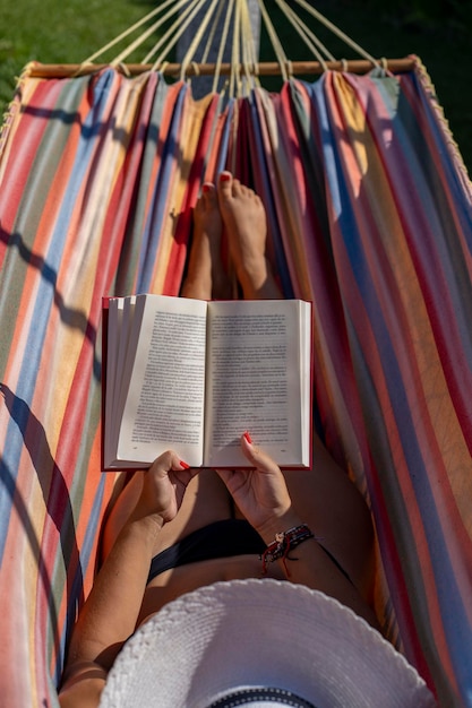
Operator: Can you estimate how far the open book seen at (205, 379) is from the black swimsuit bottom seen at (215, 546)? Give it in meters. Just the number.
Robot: 0.23
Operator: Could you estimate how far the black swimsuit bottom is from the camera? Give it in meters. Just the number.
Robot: 1.82
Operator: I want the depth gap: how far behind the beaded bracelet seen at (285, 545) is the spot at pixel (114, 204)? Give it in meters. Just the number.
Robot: 0.41
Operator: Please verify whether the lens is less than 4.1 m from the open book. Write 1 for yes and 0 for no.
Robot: 1
